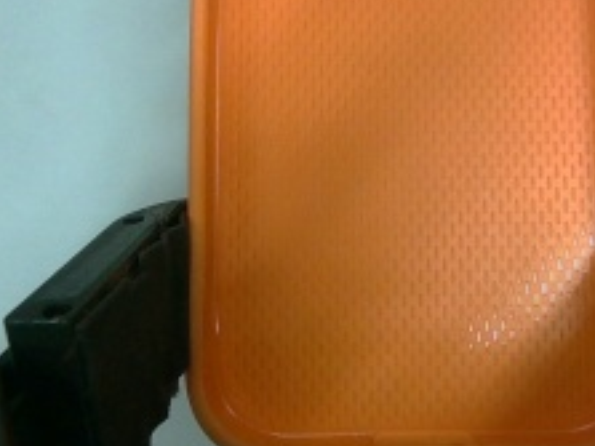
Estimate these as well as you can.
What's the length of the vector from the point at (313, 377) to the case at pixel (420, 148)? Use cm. About 4.0 cm.
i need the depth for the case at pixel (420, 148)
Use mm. Somewhere near 91 mm.
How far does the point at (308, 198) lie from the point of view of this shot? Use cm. It's 9.2 cm away.
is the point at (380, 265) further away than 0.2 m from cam no
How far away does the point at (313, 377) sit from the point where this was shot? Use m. About 0.089 m from the camera.
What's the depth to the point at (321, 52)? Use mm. It's roughly 94 mm from the lens.
